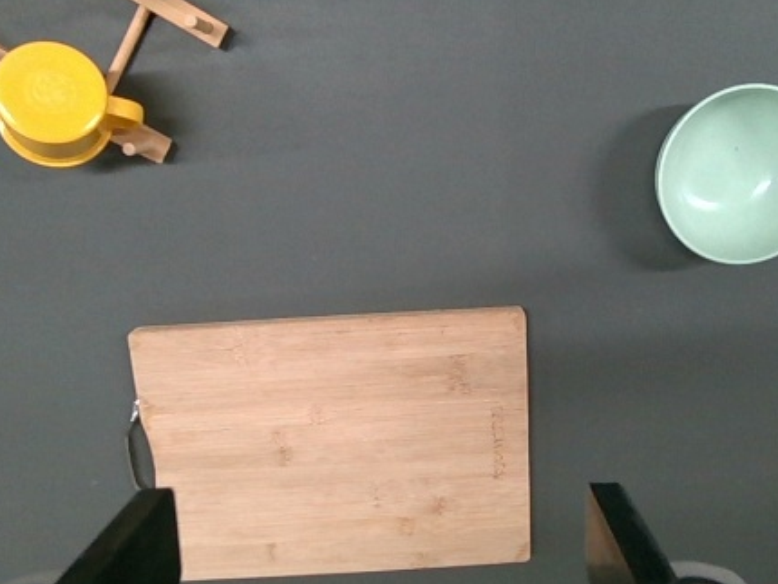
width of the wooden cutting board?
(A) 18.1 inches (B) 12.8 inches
B

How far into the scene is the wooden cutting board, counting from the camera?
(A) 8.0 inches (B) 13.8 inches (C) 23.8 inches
C

